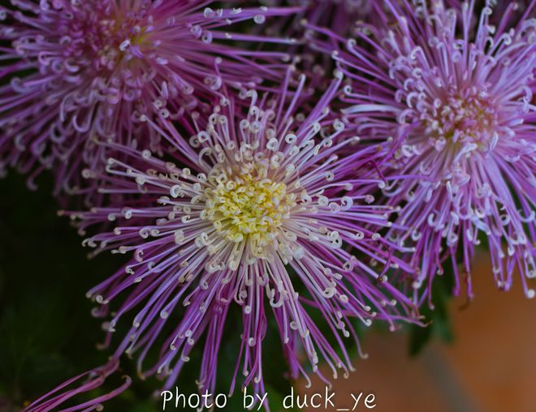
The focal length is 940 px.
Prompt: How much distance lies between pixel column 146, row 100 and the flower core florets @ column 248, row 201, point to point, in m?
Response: 0.05 m

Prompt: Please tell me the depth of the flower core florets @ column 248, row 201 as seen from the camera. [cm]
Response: 30 cm

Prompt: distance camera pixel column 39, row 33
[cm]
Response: 32 cm

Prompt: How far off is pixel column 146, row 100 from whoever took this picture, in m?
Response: 0.31 m

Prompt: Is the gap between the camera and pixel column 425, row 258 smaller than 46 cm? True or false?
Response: True

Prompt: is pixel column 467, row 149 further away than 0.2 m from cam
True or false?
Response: True

